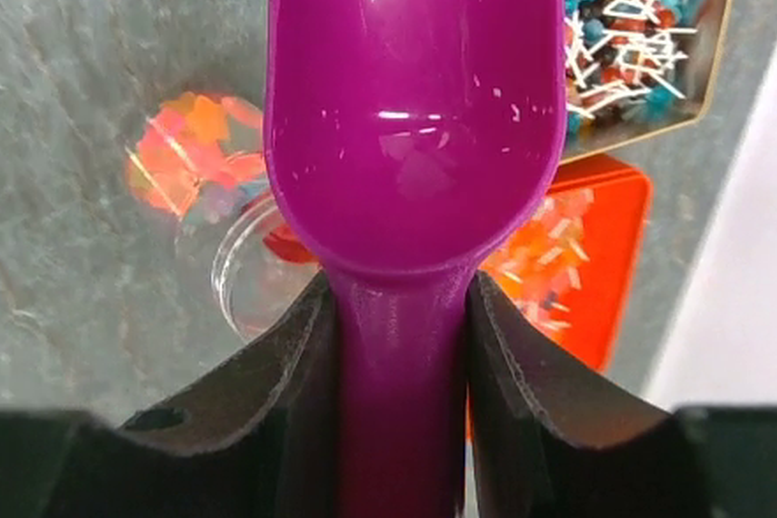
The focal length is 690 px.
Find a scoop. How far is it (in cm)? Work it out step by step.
Position in the image: (414, 104)
Edges: (273, 185), (545, 185)
Span in the image = 545 - 273 = 272 px
True span ~ 4.7 cm
Distance from the camera = focal length * true span / span in the image = 690 * 4.7 / 272 = 11.9 cm
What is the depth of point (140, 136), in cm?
32.1
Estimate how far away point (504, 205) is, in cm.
12.0
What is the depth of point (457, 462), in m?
0.123
